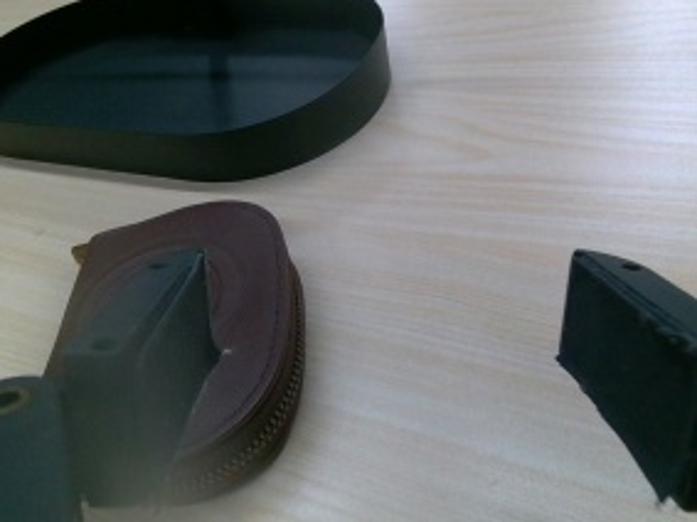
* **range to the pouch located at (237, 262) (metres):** 0.186
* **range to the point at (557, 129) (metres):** 0.241
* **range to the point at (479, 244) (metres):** 0.205
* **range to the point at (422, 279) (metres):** 0.200
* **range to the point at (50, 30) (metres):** 0.392
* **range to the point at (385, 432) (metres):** 0.164
